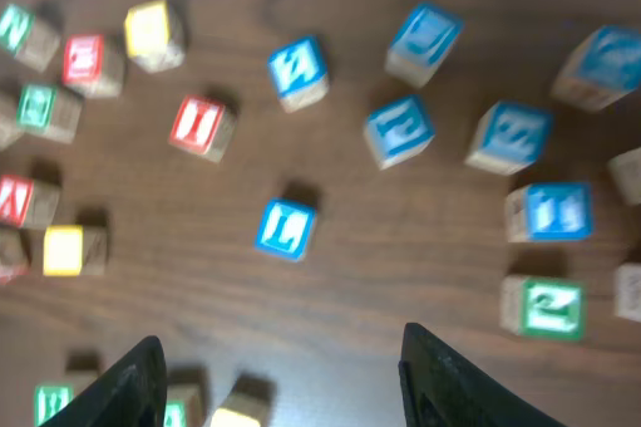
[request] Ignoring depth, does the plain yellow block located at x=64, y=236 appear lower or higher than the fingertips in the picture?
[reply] higher
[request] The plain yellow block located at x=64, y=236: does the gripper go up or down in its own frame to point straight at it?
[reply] down
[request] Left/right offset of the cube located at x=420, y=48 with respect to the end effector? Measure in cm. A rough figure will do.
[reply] right by 9 cm
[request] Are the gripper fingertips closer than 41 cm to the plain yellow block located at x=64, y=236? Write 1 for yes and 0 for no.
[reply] 1
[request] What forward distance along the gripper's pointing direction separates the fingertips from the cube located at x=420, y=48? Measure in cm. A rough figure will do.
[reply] 19 cm
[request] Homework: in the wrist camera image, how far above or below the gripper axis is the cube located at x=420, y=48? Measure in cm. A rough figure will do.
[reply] up by 6 cm
